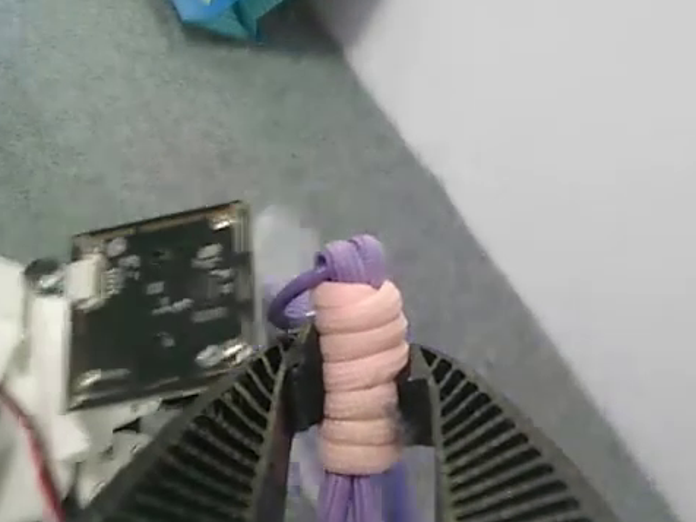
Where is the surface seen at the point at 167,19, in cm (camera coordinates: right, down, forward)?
(-15.3, -20.6, 57.0)

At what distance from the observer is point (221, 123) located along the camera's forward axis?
527mm

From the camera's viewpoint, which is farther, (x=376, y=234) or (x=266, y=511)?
(x=376, y=234)

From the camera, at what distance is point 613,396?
1.714ft

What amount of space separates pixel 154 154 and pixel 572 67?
1.031ft

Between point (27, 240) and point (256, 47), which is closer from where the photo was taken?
point (27, 240)

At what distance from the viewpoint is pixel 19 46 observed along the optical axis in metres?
0.48

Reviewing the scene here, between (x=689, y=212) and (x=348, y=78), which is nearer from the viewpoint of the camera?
(x=689, y=212)

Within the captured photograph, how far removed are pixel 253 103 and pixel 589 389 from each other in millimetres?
368

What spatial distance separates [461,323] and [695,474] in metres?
0.21

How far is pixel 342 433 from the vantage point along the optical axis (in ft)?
0.37

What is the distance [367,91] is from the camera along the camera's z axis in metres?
0.64

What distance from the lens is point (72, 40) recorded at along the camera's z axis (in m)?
0.51

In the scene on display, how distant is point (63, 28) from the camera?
0.51 m

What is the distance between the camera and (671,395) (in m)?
0.48

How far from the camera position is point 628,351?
50.3cm

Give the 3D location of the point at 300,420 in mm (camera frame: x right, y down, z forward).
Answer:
(-8, 26, 112)

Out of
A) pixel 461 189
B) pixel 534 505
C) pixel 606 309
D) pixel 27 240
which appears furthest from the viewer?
pixel 461 189

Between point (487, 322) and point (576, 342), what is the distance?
0.08 meters

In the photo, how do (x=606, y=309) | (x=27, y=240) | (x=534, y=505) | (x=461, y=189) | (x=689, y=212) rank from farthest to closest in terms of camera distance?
(x=461, y=189) → (x=606, y=309) → (x=689, y=212) → (x=27, y=240) → (x=534, y=505)

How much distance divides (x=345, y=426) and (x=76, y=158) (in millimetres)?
391

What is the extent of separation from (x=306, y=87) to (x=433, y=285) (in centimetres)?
22.3

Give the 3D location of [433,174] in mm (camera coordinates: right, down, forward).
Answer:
(80, -81, 609)
